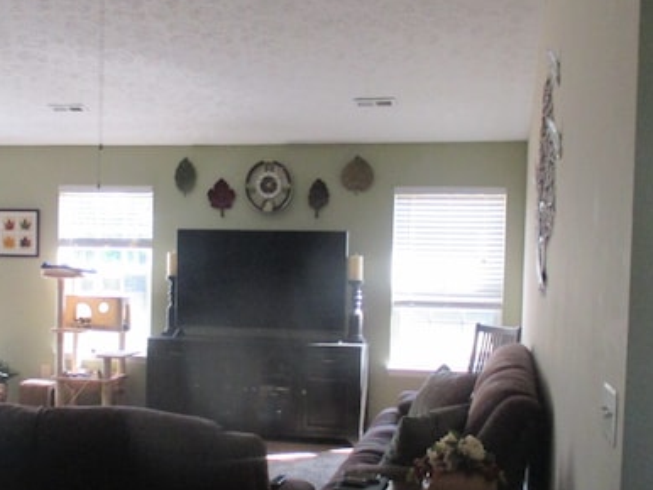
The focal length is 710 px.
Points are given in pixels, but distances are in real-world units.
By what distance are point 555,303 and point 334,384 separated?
2.92 m

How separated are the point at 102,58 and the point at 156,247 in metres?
2.11

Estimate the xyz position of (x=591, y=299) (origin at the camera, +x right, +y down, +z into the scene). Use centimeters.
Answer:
(65, 14, 183)

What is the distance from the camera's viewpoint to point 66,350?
6.23 m

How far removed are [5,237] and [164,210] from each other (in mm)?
1564

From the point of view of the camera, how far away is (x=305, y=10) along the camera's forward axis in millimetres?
3838

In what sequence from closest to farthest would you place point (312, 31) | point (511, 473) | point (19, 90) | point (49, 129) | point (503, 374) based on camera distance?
point (511, 473), point (503, 374), point (312, 31), point (19, 90), point (49, 129)

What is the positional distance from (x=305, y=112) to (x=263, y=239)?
1.10 meters

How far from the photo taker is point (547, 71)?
3.39 meters

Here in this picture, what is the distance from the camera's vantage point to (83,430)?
2.10 meters

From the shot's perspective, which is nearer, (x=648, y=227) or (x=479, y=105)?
(x=648, y=227)

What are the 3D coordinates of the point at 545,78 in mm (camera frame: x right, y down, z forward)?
(1031, -785, 3555)

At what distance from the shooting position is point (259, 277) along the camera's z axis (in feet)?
19.0

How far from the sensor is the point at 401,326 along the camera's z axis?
19.7 feet

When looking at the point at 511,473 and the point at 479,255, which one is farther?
the point at 479,255

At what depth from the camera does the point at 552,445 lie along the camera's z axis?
9.01ft

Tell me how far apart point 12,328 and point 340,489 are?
4926mm

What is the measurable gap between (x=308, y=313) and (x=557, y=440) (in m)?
3.31

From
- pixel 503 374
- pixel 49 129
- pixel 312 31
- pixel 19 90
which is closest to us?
pixel 503 374

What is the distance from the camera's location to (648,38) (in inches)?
52.9

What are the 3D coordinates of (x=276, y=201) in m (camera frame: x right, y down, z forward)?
(-0.43, -0.36, 6.06)

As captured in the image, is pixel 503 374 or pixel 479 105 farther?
pixel 479 105

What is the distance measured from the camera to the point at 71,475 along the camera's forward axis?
2.12 metres
